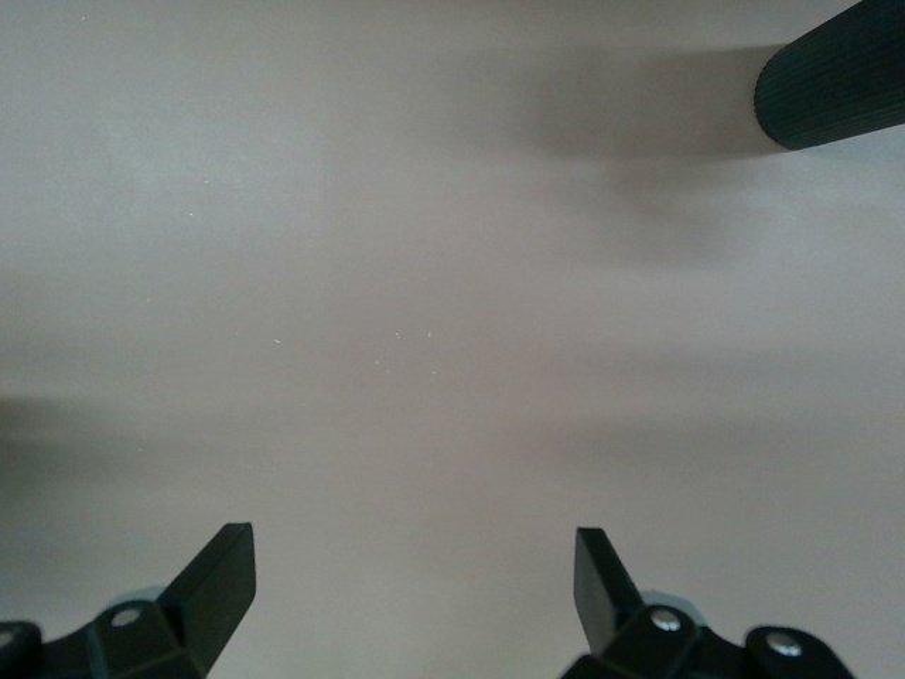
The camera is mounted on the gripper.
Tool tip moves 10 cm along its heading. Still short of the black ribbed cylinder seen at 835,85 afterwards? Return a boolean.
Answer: true
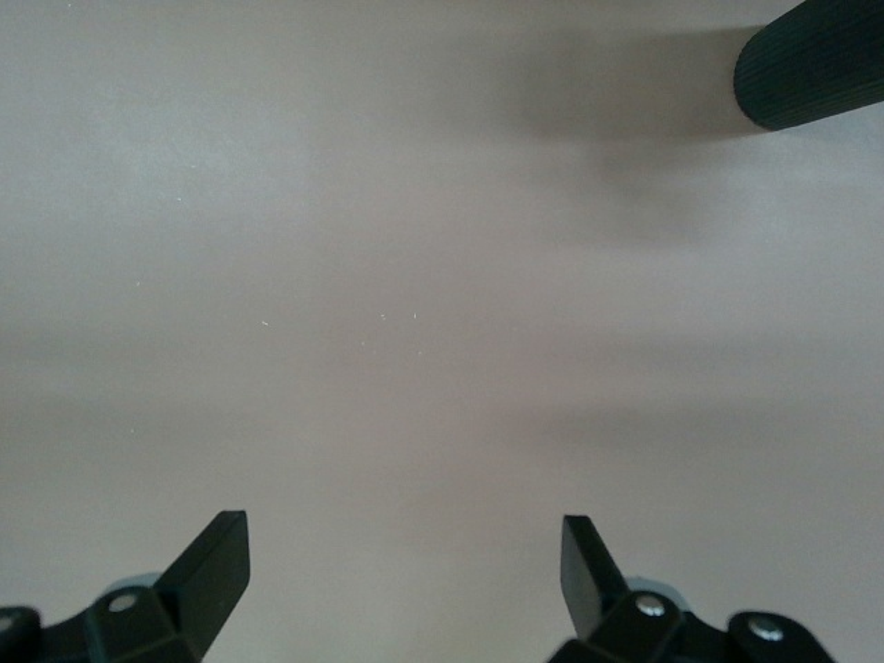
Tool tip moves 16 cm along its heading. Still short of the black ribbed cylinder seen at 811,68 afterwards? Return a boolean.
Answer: true
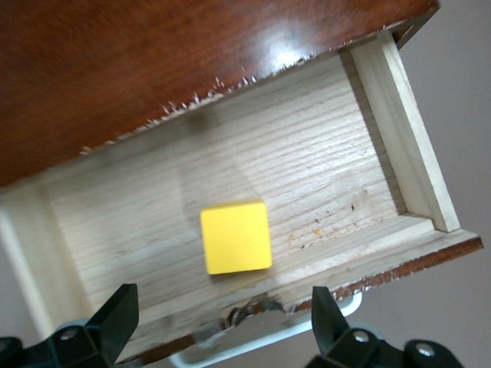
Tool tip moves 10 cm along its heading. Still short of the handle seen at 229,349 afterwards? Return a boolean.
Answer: false
